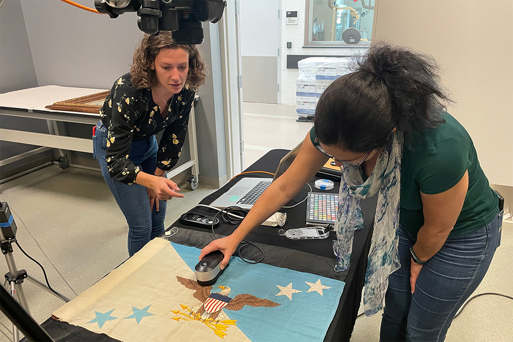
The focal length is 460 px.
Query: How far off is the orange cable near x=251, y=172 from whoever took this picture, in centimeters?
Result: 217.6 centimeters
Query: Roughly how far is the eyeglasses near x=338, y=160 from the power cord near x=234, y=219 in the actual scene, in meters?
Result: 0.528 meters
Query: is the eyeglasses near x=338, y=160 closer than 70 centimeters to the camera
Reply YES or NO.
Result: NO
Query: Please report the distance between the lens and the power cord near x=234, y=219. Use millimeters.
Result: 1748 millimeters
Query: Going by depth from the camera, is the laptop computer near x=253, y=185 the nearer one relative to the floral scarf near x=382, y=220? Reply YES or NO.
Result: NO
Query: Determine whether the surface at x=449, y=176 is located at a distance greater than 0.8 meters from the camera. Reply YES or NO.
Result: YES
